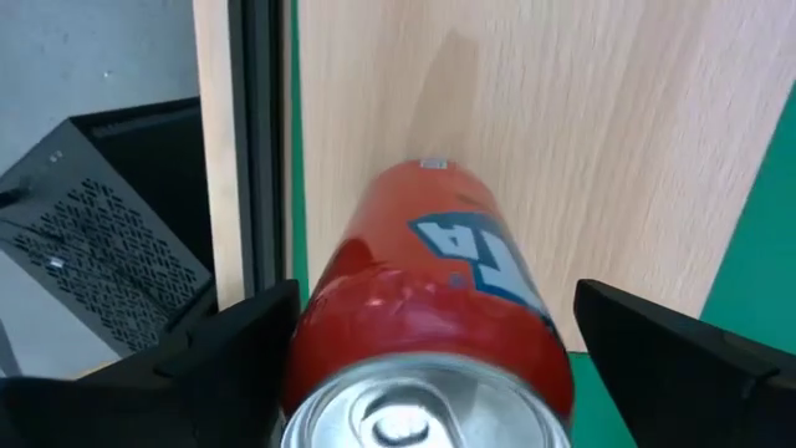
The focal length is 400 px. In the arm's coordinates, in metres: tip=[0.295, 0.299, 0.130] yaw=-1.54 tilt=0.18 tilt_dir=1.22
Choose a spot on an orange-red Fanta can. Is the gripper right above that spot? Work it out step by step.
Orange-red Fanta can: at (423, 310)
Going straight down, the gripper lands at: (439, 299)
Offset right in the picture ≈ 0.000 m
Offset up in the picture ≈ 0.016 m, ignoring height (the point only appears below the landing spot because of the viewpoint)
Picture right, in the arm's axes = (cos(yaw), sin(yaw)) = (cos(-1.54), sin(-1.54)) = (0.031, -1.000)
Picture up, in the arm's axes = (-sin(yaw), cos(yaw)) = (1.000, 0.031)
Move = offset right × picture right + offset up × picture up = 0.000 × (0.031, -1.000) + 0.016 × (1.000, 0.031) = (0.016, 0.000) m
Goal = tip + move = (0.295, 0.299) + (0.016, 0.000) = (0.311, 0.299) m
Length of the move = √(0.016² + 0.000²) = 0.016 m
Lined up (within 0.02 m)? 0.016 < 0.02, so yes
